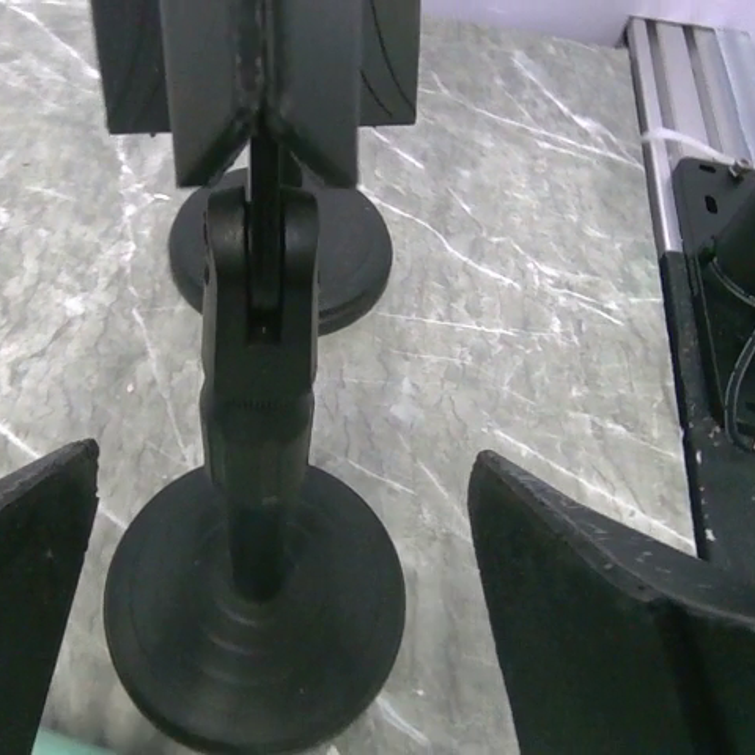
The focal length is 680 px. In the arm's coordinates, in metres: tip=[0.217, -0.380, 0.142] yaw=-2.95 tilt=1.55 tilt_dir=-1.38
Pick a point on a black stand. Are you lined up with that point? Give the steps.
Black stand: at (254, 598)
Going straight down, the gripper lands at: (282, 461)
Offset right in the image ≈ -0.009 m
Offset up in the image ≈ 0.008 m (measured in the arm's xy plane; from this camera angle, the point appears below the landing spot)
Image right, in the arm's axes = (cos(yaw), sin(yaw)) = (cos(-2.95), sin(-2.95)) = (-0.982, -0.190)
Image up, in the arm's axes = (-sin(yaw), cos(yaw)) = (0.190, -0.982)
Move = offset right × image right + offset up × image up = -0.009 × (-0.982, -0.190) + 0.008 × (0.190, -0.982) = (0.010, -0.006) m
New position = tip + move = (0.217, -0.380) + (0.010, -0.006) = (0.227, -0.386) m
Length of the move = √(0.010² + (-0.006)²) = 0.012 m
Lined up (within 0.02 m)? 0.012 < 0.02, so yes
